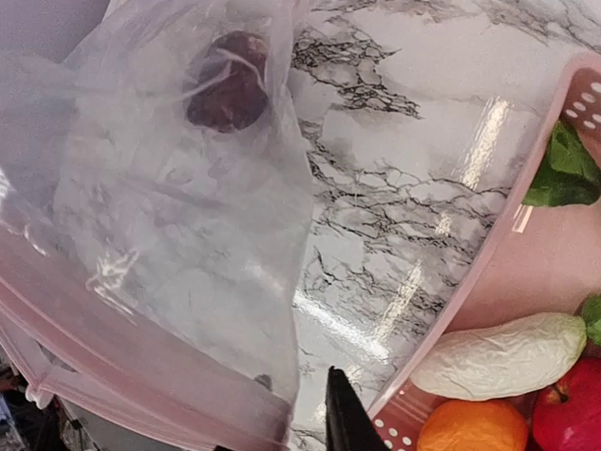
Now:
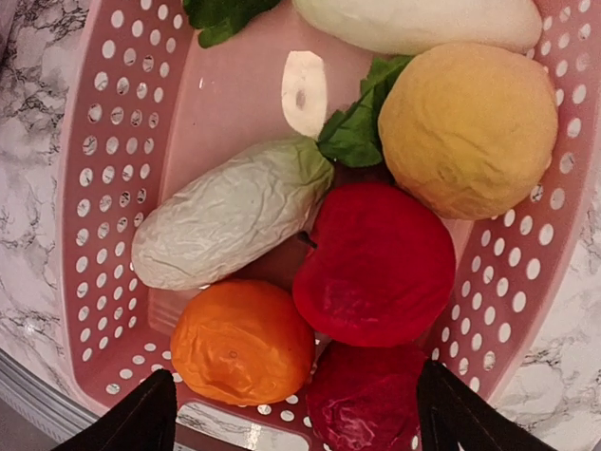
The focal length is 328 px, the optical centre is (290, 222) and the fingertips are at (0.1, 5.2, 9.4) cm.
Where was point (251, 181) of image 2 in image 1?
[553, 354]
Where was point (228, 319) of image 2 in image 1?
[491, 433]
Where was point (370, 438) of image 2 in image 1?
out of view
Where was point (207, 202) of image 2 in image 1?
[518, 358]
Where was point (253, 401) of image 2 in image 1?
out of view
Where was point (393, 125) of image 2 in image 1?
out of view
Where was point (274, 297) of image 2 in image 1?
[520, 421]
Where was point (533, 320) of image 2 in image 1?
out of view
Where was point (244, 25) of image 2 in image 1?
[562, 204]
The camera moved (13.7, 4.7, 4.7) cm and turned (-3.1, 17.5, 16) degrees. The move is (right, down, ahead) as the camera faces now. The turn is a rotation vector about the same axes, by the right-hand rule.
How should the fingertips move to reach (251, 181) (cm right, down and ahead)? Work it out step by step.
Match in image 1: (553, 354)
Lens distortion: too large to triangulate
Estimated depth ≈ 13.8 cm
Right of the camera = (x - centre x) × depth / focal length = (251 - 290) × 13.8 / 328 = -1.6 cm
Down from the camera = (y - centre y) × depth / focal length = (181 - 222) × 13.8 / 328 = -1.7 cm
From the fingertips = (right, down, depth) - fingertips = (-1.6, -1.7, 13.8) - (0.1, 5.2, 9.4) = (-1.7, -6.9, 4.4) cm
Would closing now pinch that exact spot? no
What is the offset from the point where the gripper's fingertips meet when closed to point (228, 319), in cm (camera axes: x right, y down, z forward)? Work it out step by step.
Match in image 1: (491, 433)
Lens distortion: too large to triangulate
Estimated depth ≈ 14.7 cm
Right of the camera ≈ -2.9 cm
Down from the camera ≈ 4.5 cm
From the fingertips = (right, down, depth) - fingertips = (-2.9, 4.5, 14.7) - (0.1, 5.2, 9.4) = (-3.0, -0.7, 5.3) cm
Would closing now pinch that exact spot? no
